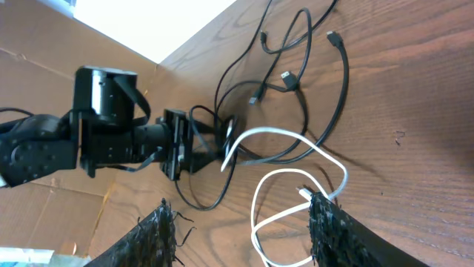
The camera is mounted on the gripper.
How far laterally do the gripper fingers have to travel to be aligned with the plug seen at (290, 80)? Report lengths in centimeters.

Roughly 7.9 centimeters to the right.

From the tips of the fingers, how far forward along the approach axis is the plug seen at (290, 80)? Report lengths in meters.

Estimated 0.276 meters.

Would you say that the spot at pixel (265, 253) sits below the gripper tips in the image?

Yes.

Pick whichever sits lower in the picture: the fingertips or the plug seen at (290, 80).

The fingertips are lower in the picture.

